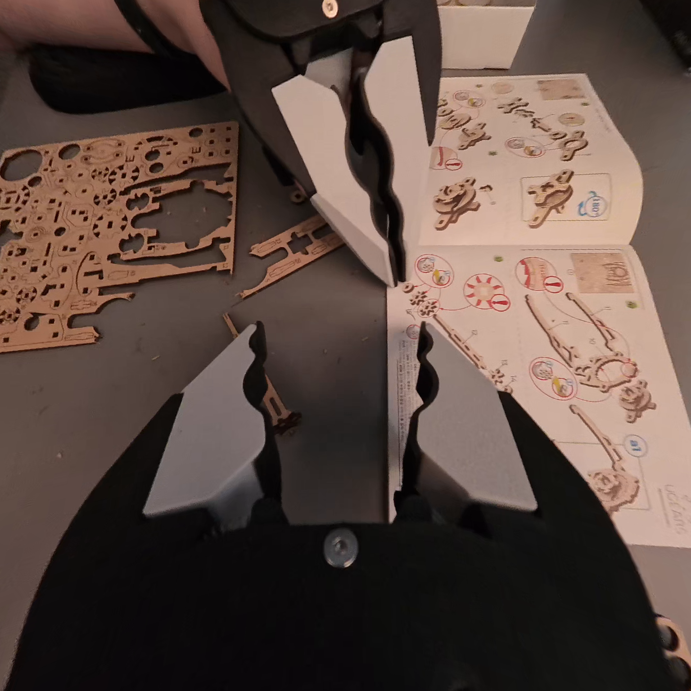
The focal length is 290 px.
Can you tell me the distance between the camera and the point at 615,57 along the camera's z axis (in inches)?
8.53

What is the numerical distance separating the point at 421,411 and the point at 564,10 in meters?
0.36

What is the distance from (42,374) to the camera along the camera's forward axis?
0.549 feet

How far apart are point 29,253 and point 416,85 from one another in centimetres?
25.1

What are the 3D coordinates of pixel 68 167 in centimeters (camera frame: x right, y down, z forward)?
(-20.2, -13.0, 21.1)

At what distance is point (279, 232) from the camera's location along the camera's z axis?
0.617 feet

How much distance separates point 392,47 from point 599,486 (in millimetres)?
214

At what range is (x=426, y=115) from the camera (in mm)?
132

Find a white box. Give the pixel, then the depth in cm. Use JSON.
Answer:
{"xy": [482, 34], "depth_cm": 20.2}

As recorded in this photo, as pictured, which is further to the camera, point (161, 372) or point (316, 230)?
point (316, 230)

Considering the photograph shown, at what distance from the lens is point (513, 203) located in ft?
0.56

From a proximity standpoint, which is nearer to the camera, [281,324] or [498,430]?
[498,430]

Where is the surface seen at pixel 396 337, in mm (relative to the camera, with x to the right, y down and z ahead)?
(29, -5, 161)

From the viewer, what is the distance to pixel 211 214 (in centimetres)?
19.5

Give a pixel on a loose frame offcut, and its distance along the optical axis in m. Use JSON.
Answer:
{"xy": [291, 247], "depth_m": 0.183}

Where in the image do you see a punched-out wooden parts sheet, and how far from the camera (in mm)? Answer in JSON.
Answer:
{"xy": [112, 231], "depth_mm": 191}

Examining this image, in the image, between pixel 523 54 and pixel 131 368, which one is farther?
pixel 523 54

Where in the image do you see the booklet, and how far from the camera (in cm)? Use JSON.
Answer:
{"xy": [523, 299], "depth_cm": 16.4}

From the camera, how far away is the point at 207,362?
0.16 m

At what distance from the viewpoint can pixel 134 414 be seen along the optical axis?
0.16 metres

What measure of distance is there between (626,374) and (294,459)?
175 millimetres
